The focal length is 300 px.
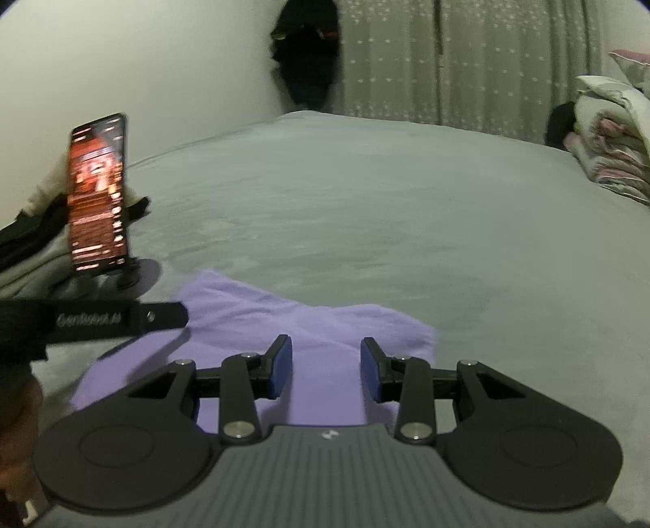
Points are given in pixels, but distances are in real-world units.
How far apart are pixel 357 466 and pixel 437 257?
270mm

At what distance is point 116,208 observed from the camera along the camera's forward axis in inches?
9.42

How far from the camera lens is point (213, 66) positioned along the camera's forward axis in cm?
156.2

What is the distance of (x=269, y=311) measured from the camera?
0.19 metres

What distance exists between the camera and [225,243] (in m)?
0.34

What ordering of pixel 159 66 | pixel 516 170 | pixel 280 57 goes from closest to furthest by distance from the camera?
pixel 516 170 → pixel 159 66 → pixel 280 57

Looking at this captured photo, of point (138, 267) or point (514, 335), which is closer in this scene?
point (514, 335)

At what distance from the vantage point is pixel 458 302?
0.769ft

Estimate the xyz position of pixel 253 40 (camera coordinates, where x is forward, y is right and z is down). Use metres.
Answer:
(1.745, -0.557, -1.717)

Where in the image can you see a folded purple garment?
[309, 321]

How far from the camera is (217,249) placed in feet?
1.08

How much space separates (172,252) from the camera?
32.9 centimetres

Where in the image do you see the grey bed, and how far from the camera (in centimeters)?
(406,211), 39.1 centimeters

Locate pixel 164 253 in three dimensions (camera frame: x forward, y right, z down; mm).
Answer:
(328, -196, -19)

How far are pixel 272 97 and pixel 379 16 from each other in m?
1.10

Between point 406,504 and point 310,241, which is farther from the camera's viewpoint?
point 310,241

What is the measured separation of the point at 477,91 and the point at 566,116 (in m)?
0.76

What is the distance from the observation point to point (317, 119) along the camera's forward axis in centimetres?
132.6

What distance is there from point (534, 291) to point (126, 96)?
72.32 inches
